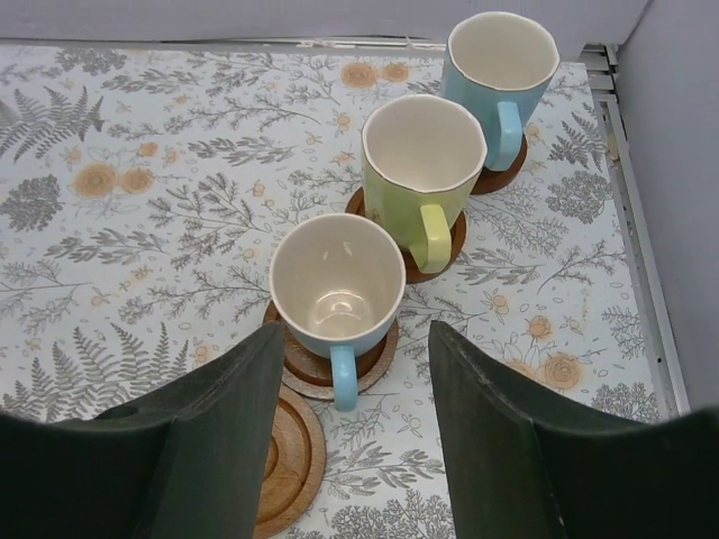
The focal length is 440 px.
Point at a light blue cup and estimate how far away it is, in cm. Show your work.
Position in the image: (500, 56)
Opposite edges: (444, 64), (536, 106)
Size in pixels = √((536 - 444)² + (106 - 64)²) = 101 px
Actual size ≈ 7.6 cm
Distance = focal length × actual size / size in pixels = 440 × 7.6 / 101 = 33.1 cm
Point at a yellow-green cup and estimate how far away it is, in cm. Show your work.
Position in the image: (422, 140)
Opposite edges: (363, 161), (467, 197)
Size in pixels = √((467 - 363)² + (197 - 161)²) = 110 px
Actual size ≈ 7.3 cm
Distance = focal length × actual size / size in pixels = 440 × 7.3 / 110 = 29.2 cm
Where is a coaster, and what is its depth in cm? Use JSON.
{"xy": [298, 448], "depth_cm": 32.1}
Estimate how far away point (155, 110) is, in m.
0.461
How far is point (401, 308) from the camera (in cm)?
37.4
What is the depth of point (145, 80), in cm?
47.8
